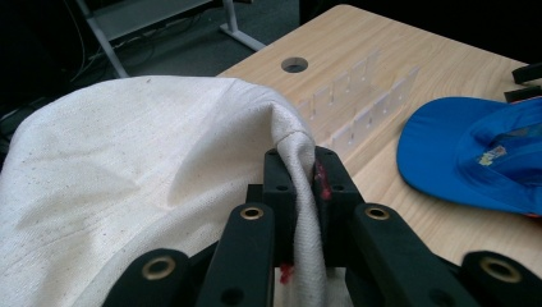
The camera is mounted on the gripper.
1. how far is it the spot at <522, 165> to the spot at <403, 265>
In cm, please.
33.7 cm
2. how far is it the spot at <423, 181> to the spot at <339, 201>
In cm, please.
29.6 cm
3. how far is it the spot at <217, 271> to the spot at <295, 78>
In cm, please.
45.8 cm
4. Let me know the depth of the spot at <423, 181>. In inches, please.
12.9 in
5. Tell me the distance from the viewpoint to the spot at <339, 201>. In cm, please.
7.9 cm
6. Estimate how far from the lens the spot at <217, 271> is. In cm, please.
5.4 cm
